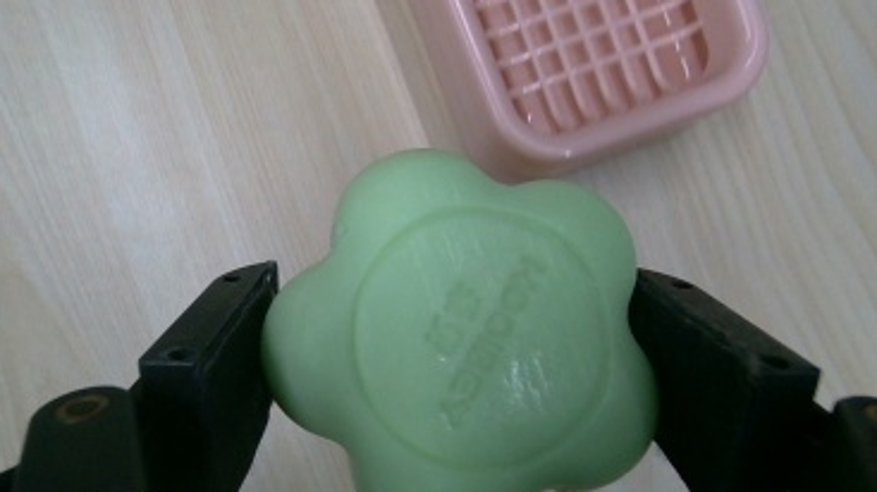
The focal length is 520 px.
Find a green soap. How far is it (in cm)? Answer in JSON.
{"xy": [455, 359], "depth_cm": 7.2}
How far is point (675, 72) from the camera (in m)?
0.158
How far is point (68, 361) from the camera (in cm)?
16.8
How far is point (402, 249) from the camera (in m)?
0.073
